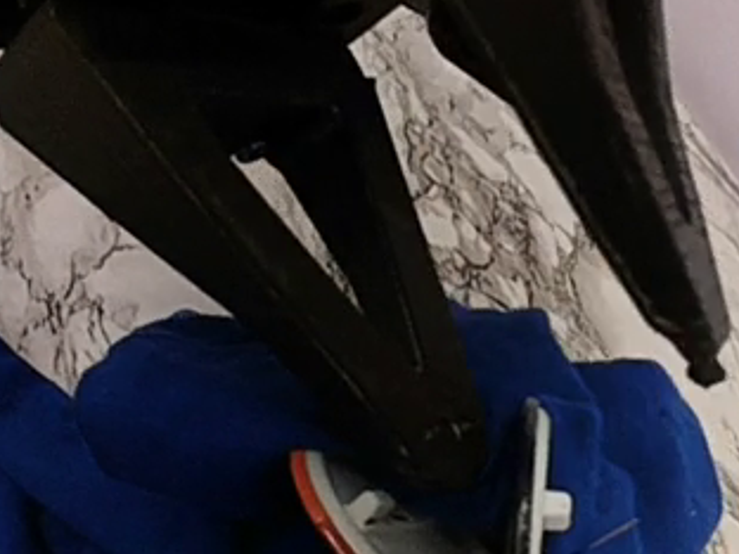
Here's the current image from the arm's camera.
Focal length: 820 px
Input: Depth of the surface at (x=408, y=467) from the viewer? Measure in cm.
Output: 10.0 centimeters.
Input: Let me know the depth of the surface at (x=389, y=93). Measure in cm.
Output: 41.2 centimeters.
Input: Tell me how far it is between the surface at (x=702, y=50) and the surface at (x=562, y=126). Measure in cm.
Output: 64.6 centimeters.
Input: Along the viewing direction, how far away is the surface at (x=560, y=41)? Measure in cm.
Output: 7.3 centimeters.
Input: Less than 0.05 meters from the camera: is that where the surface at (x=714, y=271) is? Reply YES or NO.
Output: NO.
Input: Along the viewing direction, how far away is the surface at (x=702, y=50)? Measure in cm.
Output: 63.9 centimeters.
